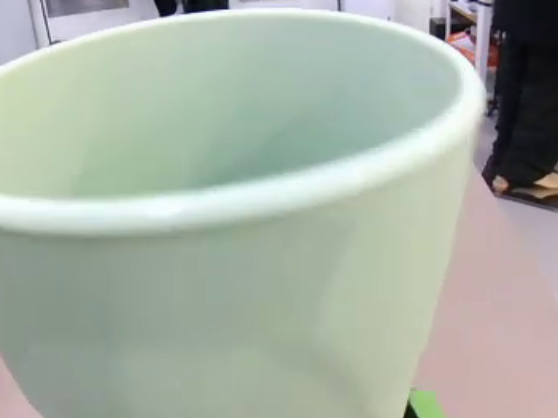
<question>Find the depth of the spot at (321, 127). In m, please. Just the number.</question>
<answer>0.111</answer>
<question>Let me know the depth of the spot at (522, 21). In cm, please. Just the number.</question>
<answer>169.3</answer>
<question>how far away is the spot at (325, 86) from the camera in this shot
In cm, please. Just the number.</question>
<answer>10.7</answer>
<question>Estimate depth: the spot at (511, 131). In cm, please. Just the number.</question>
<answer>198.1</answer>
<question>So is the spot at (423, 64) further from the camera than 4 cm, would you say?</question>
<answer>Yes</answer>
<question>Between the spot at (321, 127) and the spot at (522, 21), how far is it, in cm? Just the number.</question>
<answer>186.5</answer>
